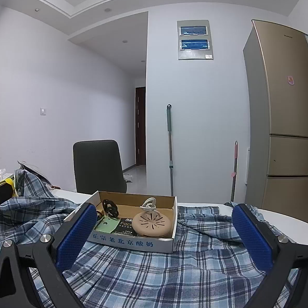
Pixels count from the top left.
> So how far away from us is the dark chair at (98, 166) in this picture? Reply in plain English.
Estimated at 1.13 metres.
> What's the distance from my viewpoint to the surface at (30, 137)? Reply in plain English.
Around 1.42 metres.
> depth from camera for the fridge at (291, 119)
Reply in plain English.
0.67 metres or so.
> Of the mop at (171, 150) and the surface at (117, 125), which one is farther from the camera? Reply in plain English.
the surface at (117, 125)
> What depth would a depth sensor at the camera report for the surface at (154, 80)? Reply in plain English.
Estimated at 1.40 metres.
